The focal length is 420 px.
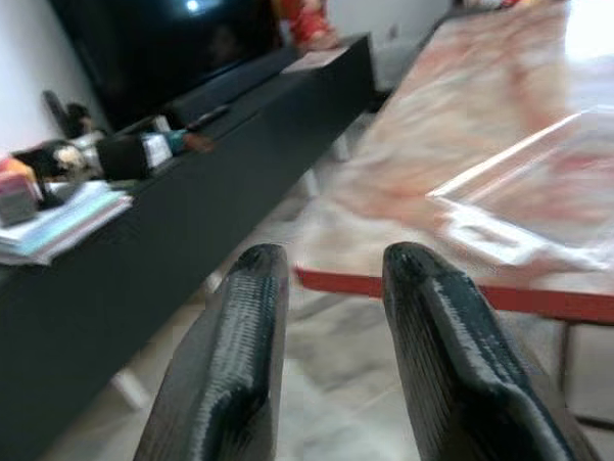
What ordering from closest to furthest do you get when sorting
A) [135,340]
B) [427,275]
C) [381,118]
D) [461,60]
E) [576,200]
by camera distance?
[427,275] → [576,200] → [381,118] → [461,60] → [135,340]

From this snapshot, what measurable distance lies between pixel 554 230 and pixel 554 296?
5.0cm

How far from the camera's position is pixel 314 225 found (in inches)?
12.28

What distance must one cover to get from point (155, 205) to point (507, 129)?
0.78 meters

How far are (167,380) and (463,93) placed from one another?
1.680 ft

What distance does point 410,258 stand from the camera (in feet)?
0.28

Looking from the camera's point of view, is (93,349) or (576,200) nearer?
(576,200)

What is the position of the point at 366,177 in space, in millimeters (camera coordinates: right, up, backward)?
(51, 46, -355)

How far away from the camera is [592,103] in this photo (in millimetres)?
382

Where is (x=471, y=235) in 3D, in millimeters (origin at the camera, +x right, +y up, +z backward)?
(100, -3, -252)

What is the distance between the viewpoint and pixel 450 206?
285 mm

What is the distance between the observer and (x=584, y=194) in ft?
0.86

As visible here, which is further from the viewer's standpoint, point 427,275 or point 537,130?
point 537,130

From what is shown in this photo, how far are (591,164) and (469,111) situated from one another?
0.17m

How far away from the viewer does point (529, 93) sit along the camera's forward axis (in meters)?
0.44

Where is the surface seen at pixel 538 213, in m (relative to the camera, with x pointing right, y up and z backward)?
(0.144, 0.011, -0.256)

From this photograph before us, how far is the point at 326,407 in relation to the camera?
3.247 feet

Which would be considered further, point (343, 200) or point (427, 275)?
point (343, 200)

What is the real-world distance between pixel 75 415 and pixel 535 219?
0.94 meters

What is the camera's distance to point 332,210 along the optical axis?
32.1 centimetres

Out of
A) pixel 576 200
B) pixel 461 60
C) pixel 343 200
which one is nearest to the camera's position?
pixel 576 200

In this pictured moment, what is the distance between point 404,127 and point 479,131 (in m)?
0.08

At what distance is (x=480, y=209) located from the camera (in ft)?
0.90
